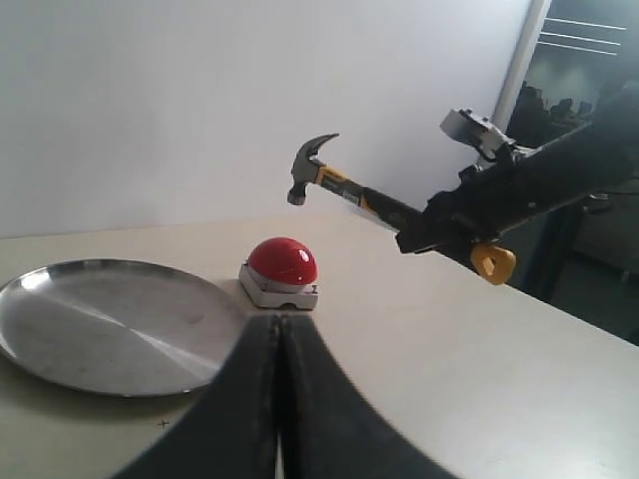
direct distance the silver plate seen at (104, 327)–the red button seen at (284, 260):
23.0 cm.
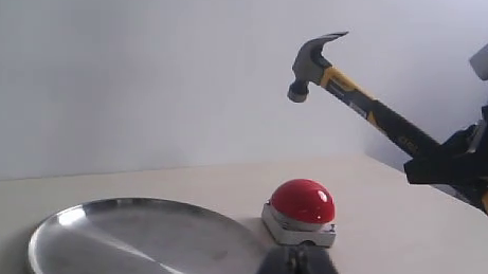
direct distance the silver plate seen at (155, 262)–the red button seen at (301, 199):
20.9 cm.
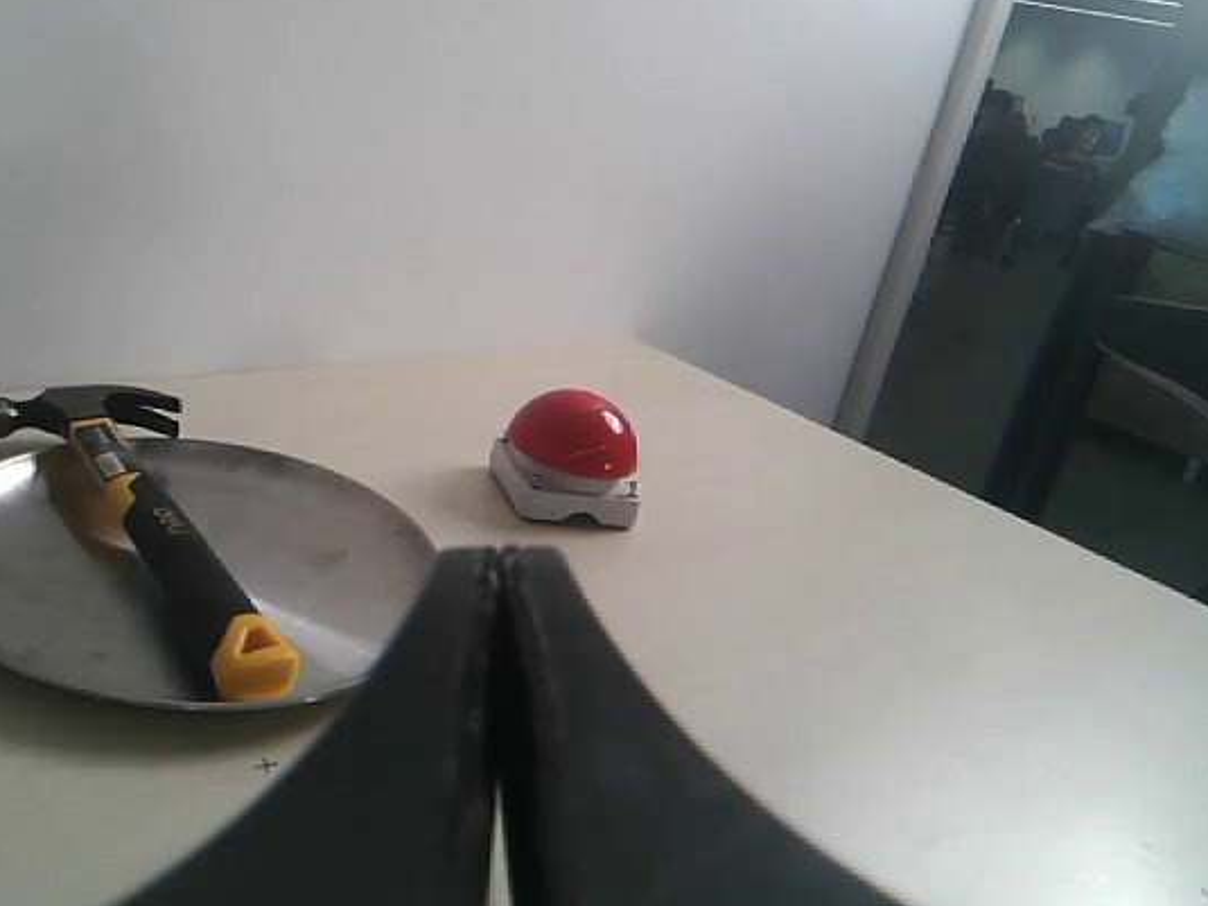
direct distance the hammer seen at (254, 665)–the red button seen at (574, 432):
29.6 cm.
